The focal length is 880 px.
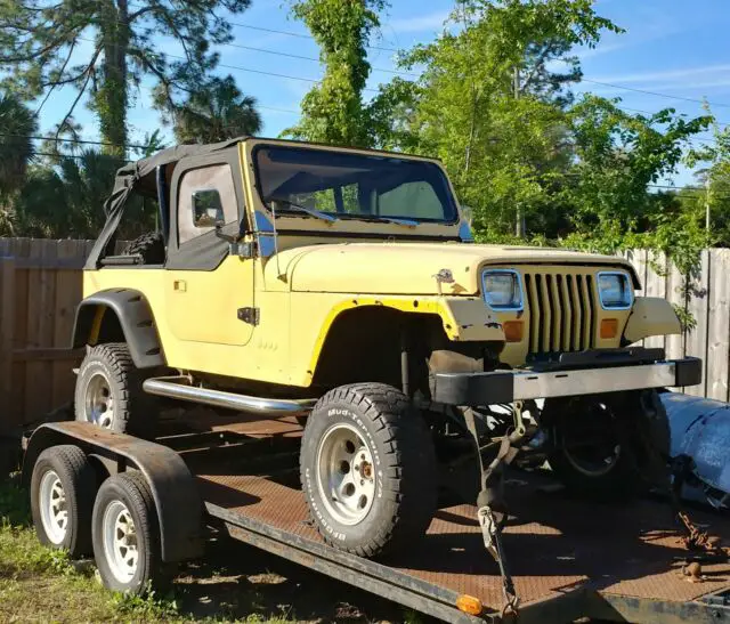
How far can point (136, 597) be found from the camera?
185 inches

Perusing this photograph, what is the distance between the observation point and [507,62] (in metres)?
10.9

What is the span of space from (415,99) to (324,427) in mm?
9022

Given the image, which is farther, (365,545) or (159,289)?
(159,289)

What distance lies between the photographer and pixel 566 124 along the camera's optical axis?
12242 millimetres

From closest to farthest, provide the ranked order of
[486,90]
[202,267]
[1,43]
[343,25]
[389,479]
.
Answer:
[389,479]
[202,267]
[486,90]
[343,25]
[1,43]

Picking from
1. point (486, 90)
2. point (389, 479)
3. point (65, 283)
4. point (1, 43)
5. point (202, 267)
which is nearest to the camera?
point (389, 479)

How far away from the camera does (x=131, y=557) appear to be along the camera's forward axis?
16.1 ft

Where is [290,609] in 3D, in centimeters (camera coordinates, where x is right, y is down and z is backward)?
(-40, 161, -475)

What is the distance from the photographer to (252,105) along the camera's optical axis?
2673cm

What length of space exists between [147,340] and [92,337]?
955 mm

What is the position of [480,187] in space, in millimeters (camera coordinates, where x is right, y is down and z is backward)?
(1425, -1530, -10797)

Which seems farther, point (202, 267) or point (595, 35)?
point (595, 35)

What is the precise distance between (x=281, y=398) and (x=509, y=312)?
72.2 inches

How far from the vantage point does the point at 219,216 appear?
5.45 m

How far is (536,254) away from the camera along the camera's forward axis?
424 cm

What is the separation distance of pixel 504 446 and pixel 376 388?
65 cm

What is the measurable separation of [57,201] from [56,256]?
1348 centimetres

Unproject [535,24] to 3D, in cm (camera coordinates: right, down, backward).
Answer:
(210, -353, -1079)

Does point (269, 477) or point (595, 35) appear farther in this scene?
point (595, 35)

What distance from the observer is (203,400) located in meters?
5.18

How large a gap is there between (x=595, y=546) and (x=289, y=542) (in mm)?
1502

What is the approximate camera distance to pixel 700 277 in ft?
26.9
